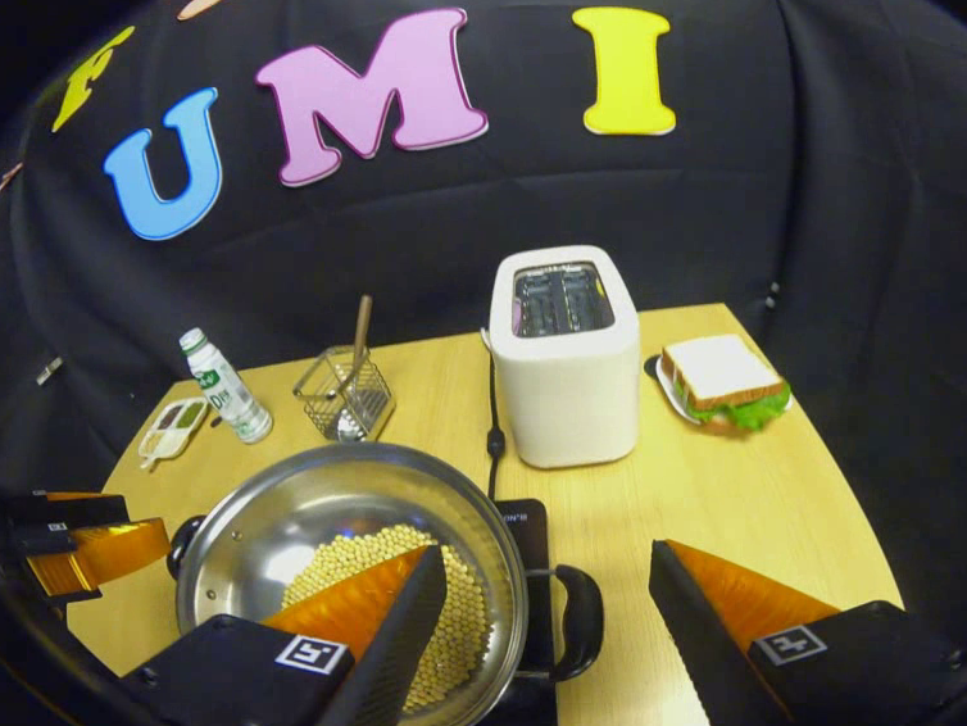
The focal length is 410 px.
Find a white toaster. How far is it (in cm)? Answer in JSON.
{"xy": [566, 343], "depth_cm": 31.1}
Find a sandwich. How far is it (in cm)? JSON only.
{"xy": [730, 388], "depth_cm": 38.1}
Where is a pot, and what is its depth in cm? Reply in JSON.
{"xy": [343, 490], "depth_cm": 30.2}
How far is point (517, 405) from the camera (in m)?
0.35
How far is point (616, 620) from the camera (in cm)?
26.2
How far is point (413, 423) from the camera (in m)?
0.49
